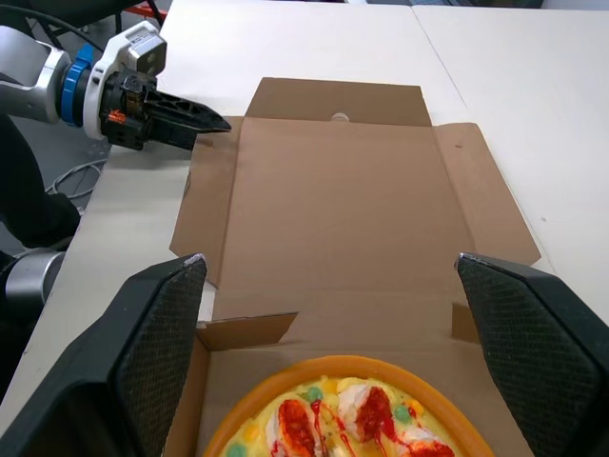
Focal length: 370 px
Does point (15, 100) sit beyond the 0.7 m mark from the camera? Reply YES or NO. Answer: NO
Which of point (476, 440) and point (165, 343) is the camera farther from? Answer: Point (476, 440) is more distant.
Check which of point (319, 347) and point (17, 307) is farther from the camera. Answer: That's point (17, 307).
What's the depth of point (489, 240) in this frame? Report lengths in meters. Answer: Somewhere near 0.320 m.
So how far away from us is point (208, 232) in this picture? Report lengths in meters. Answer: Its depth is about 0.296 m.
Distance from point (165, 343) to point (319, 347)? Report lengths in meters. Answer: I'd say 0.196 m.
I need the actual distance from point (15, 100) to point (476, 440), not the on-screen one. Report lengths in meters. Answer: ~0.405 m
